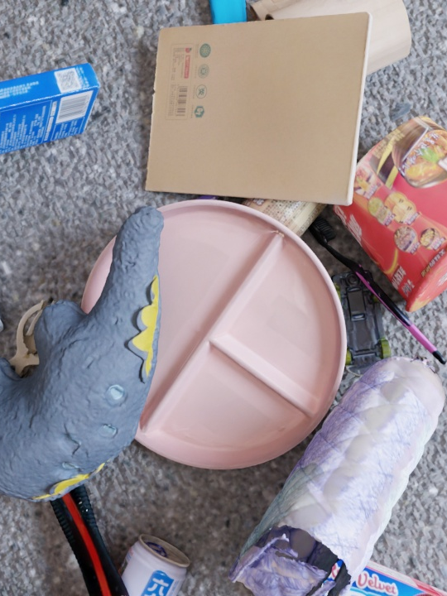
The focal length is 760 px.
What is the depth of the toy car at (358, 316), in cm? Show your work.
Edges: (348, 271), (364, 370)
True size ≈ 8.8 cm
Size in the image = √((364 − 348)² + (370 − 271)²) = 100 px
Distance = focal length × true size ÷ size in the image = 760 × 8.8 ÷ 100 = 66.9 cm
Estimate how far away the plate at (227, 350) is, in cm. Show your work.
Edges: (241, 204), (241, 469)
True size ≈ 22.2 cm
Size in the image = 469 − 204 = 265 px
Distance = focal length × true size ÷ size in the image = 760 × 22.2 ÷ 265 = 63.7 cm
